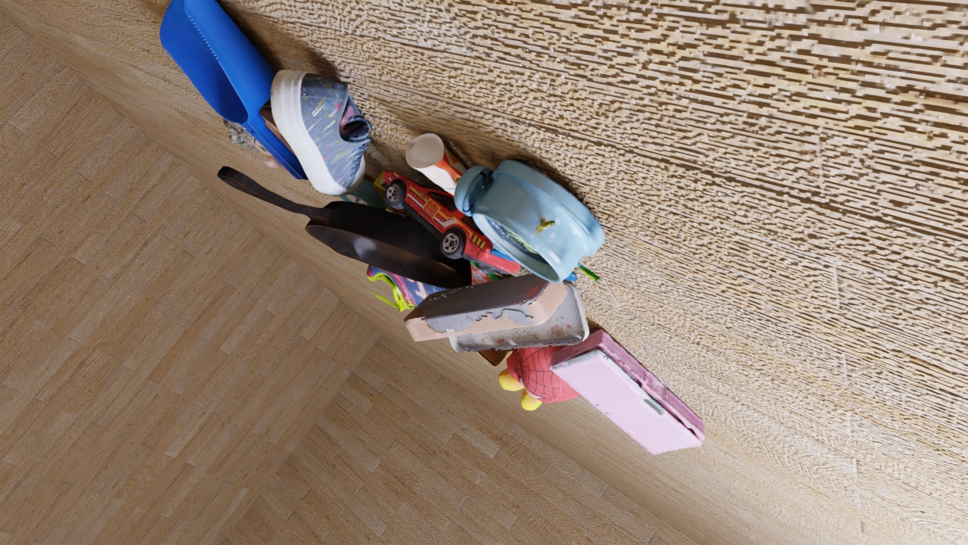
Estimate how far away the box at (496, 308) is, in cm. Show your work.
Opposite edges: (403, 321), (583, 307)
Actual span across the line of sight ≈ 21.8 cm
Span in pixels = √((583 - 403)² + (321 - 307)²) = 181 px
Focal length ≈ 690 px
Distance from the camera = focal length · actual span / span in pixels = 690 · 21.8 / 181 = 83.1 cm
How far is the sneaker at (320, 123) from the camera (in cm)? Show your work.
Opposite edges: (285, 69), (355, 187)
Actual span across the line of sight ≈ 15.4 cm
Span in pixels = √((355 - 285)² + (187 - 69)²) = 137 px
Distance from the camera = focal length · actual span / span in pixels = 690 · 15.4 / 137 = 77.6 cm
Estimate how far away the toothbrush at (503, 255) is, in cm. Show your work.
Opposite edges: (490, 252), (578, 279)
Actual span across the line of sight ≈ 9.7 cm
Span in pixels = √((578 - 490)² + (279 - 252)²) = 92 px
Distance from the camera = focal length · actual span / span in pixels = 690 · 9.7 / 92 = 72.7 cm
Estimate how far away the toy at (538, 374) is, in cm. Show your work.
Opposite edges: (498, 375), (578, 395)
Actual span across the line of sight ≈ 12.5 cm
Span in pixels = √((578 - 498)² + (395 - 375)²) = 82 px
Distance from the camera = focal length · actual span / span in pixels = 690 · 12.5 / 82 = 105.2 cm
